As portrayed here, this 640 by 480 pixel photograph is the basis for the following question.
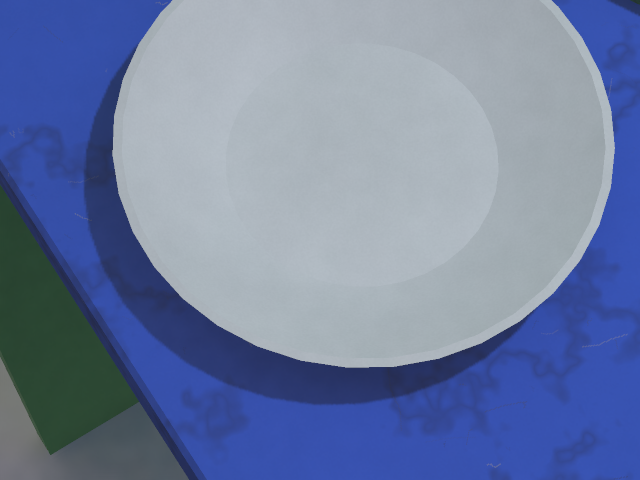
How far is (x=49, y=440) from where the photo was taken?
130.4 centimetres

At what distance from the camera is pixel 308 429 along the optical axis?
1.768ft

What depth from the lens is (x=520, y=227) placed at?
55.7cm

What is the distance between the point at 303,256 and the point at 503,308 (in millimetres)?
70

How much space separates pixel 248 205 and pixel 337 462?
0.092 m

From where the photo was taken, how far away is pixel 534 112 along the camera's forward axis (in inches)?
22.56

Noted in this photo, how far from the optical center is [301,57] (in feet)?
1.936

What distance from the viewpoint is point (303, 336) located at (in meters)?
0.530

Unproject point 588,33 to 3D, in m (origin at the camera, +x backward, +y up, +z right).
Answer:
(-0.599, 0.072, 0.094)

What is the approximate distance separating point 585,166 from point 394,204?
2.51 inches

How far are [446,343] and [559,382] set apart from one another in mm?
45

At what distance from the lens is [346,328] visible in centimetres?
53.7

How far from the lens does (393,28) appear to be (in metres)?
0.592

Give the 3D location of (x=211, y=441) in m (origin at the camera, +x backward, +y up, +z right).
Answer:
(-0.537, -0.063, -0.034)

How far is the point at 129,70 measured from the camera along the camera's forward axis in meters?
0.565

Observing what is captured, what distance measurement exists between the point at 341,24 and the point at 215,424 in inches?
5.84

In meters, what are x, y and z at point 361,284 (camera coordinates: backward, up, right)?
(-0.555, -0.014, 0.013)

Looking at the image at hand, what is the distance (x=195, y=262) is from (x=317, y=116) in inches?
2.87
